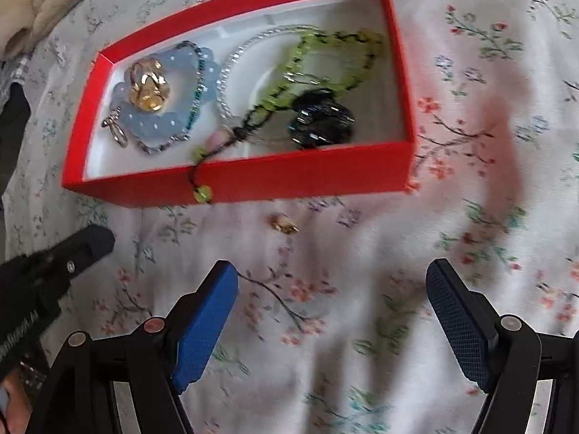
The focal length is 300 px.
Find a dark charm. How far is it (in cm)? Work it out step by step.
Location: (321, 123)
Edges: (289, 122), (351, 113)
Size in pixels = √((351 - 289)² + (122 - 113)²) = 63 px
Actual size ≈ 2.3 cm
Distance = focal length × actual size / size in pixels = 300 × 2.3 / 63 = 11.0 cm
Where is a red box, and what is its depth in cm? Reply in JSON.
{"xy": [351, 169], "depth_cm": 10.6}
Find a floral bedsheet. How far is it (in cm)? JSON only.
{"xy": [562, 37], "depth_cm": 13.3}
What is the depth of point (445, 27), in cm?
15.3
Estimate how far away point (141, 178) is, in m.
0.105
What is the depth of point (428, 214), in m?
0.132
